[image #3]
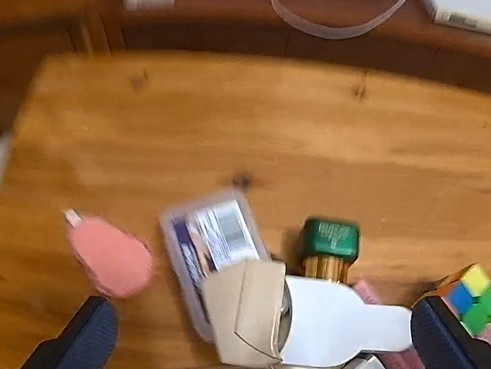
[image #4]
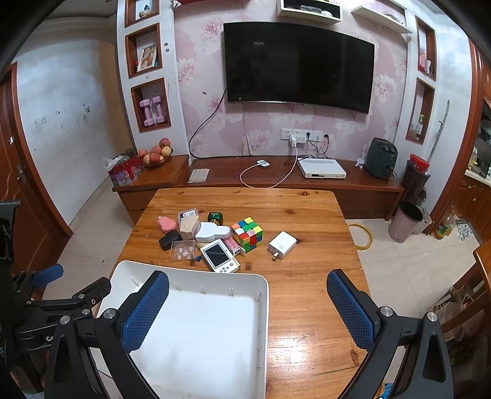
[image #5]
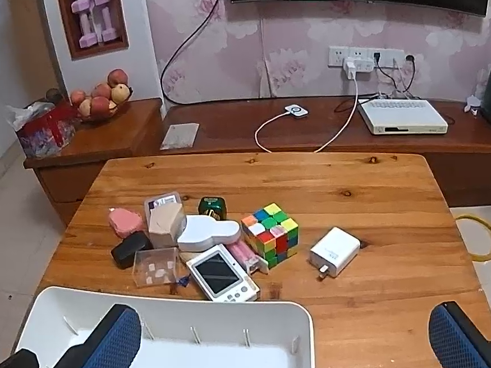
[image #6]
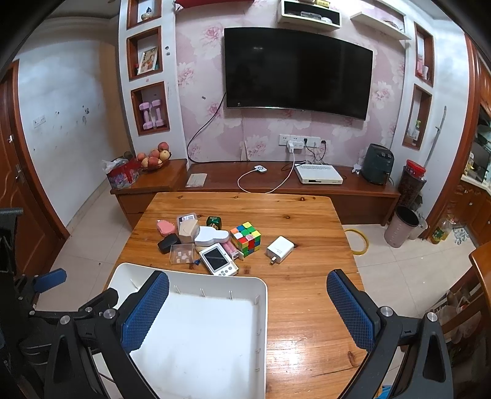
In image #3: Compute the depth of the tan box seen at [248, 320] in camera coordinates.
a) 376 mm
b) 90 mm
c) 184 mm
c
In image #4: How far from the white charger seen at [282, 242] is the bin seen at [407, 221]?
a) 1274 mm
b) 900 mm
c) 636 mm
a
